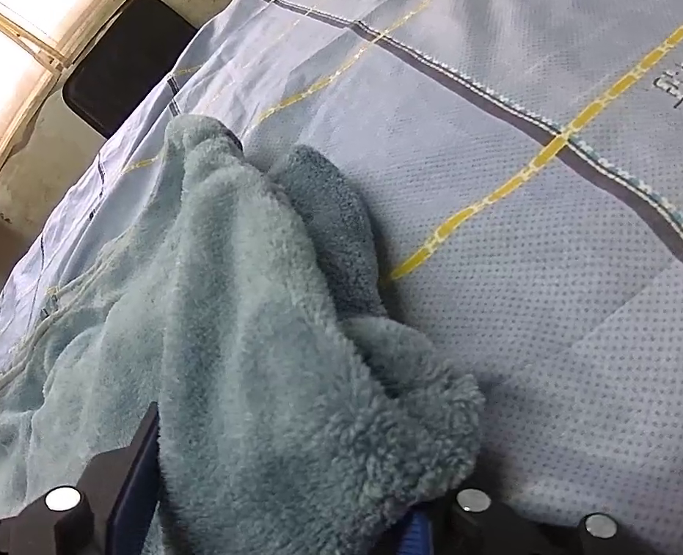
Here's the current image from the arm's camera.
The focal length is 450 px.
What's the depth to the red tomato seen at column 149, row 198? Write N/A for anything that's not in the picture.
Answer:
N/A
Point to the fleece, then give the depth in m. Write N/A for anything that's not in the picture.
Answer:
column 259, row 377, 0.095 meters
From this vantage point, how far off is the spot at pixel column 559, row 394?
Answer:
Around 0.101 meters.
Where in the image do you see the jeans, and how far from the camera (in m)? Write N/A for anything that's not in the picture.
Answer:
N/A
Point to the sheet, then give the depth in m. Write N/A for anything that's not in the picture.
Answer:
column 602, row 276, 0.107 meters
